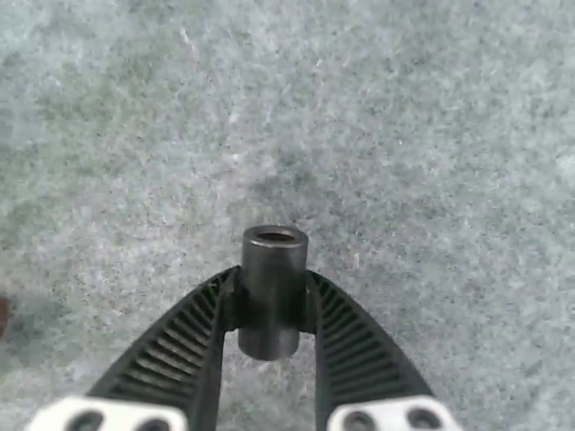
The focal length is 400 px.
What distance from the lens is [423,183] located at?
0.488ft

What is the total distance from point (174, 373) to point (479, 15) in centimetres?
15.6

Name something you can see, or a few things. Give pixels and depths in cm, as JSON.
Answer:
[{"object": "dark cylindrical sleeve", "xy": [274, 247], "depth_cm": 11.3}]

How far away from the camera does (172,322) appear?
101 mm

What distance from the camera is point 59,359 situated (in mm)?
144

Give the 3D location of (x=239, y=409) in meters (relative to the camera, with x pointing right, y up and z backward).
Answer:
(-0.020, -0.069, -0.145)

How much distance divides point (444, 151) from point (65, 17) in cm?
14.6

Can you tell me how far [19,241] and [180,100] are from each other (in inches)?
3.01

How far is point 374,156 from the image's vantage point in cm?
14.9

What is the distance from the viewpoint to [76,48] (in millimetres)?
147

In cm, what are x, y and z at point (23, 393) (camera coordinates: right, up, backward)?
(-9.7, -6.3, -14.3)

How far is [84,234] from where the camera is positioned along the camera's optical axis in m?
0.146

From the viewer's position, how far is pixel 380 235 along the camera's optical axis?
148 mm

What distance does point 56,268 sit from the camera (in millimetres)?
145

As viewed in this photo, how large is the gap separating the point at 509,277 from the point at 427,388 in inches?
3.37
